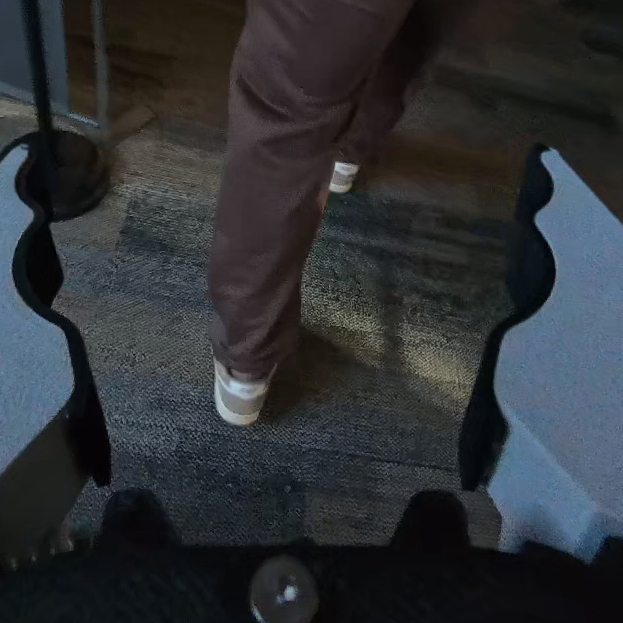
how much behind the spot at pixel <279, 100> is the spot at pixel <346, 167>
[A] 56.0 in [B] 14.4 in [C] 28.4 in [D] 110.4 in

C

how much behind the spot at pixel <541, 476> is the spot at pixel <171, 24>
[A] 59.4 in [B] 32.6 in

A

Range to the spot at pixel <267, 422>?
[A] 22.3 in [B] 46.6 in

B

Depth of the spot at pixel <538, 217> from the viewer?
[A] 7.0 in [B] 4.0 in

B

Using depth, how far is the spot at pixel <541, 476> from the spot at pixel <171, 24>?
[A] 71.0 in [B] 107.9 in

A

Quick one: depth of the spot at pixel <268, 290>?
[A] 19.5 in [B] 37.0 in [C] 70.2 in

B

